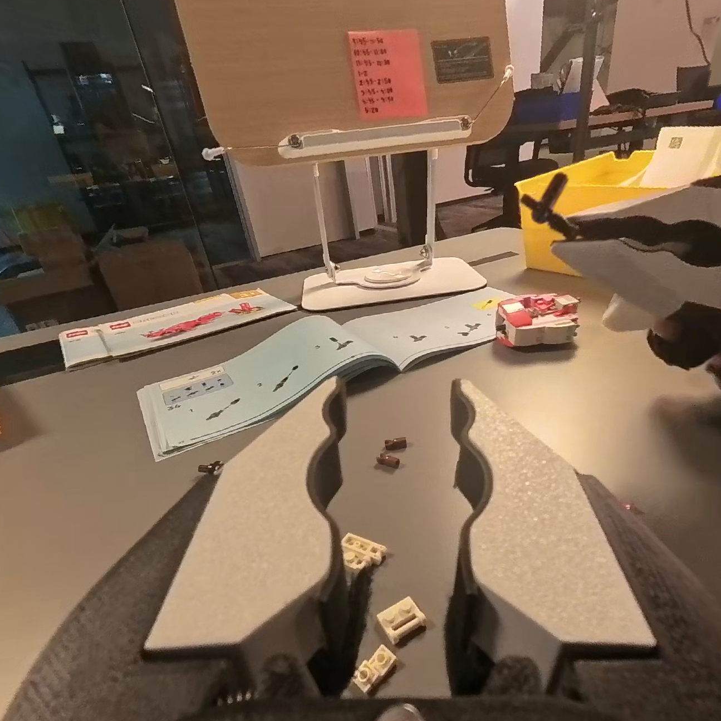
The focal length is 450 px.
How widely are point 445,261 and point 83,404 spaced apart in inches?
18.66

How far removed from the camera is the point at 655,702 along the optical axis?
0.047 m

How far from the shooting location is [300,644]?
0.064 meters

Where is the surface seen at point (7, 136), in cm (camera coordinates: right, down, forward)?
(-279.1, -173.8, 426.3)

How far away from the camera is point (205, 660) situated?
58mm

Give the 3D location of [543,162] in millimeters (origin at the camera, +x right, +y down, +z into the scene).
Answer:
(1245, -1291, 3111)

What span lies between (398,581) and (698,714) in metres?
0.155

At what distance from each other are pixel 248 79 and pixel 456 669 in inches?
21.32

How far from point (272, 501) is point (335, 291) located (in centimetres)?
51.8

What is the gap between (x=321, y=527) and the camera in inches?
3.10

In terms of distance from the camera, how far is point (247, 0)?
0.499 metres

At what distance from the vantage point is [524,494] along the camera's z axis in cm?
8.3

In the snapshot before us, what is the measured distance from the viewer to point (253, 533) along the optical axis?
3.10 inches

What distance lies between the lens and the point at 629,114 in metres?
2.260

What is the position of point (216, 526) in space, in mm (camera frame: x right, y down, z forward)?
(-26, 31, 81)

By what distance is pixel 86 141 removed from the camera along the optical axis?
4265mm
